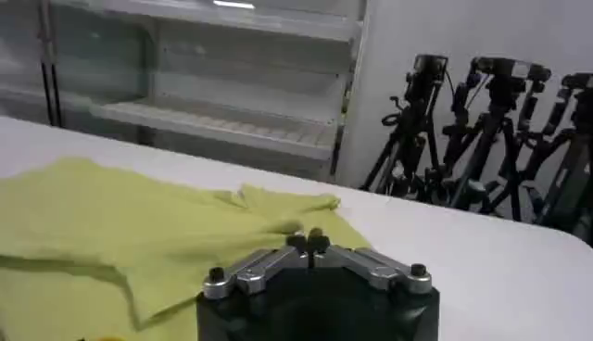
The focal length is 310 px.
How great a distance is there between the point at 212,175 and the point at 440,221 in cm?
37.4

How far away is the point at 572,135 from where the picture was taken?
1.001m

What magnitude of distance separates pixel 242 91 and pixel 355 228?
42.90 inches

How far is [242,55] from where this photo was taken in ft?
4.284

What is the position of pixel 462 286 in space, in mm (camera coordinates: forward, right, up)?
(329, 176, -119)

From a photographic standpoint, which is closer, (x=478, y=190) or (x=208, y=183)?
(x=208, y=183)

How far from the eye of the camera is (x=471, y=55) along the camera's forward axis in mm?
1327

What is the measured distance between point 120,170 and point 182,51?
1054mm

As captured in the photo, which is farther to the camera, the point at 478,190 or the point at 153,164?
the point at 478,190

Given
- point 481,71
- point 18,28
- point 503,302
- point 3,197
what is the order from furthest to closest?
point 18,28 > point 481,71 > point 3,197 > point 503,302

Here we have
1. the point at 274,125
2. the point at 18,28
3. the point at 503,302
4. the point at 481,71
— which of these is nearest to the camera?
the point at 503,302

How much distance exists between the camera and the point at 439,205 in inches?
42.10

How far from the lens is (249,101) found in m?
1.364

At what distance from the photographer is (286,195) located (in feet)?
1.566

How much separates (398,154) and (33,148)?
932mm

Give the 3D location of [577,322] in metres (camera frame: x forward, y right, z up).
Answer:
(0.302, 0.275, -0.144)

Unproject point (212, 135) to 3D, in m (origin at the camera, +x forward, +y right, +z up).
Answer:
(1.031, -0.294, 0.137)

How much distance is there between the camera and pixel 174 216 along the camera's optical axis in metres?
0.382

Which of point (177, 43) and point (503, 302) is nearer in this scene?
point (503, 302)

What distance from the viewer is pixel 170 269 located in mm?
294

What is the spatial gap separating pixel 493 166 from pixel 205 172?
43.29 inches

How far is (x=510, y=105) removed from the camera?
0.983 metres

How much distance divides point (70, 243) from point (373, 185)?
1195mm
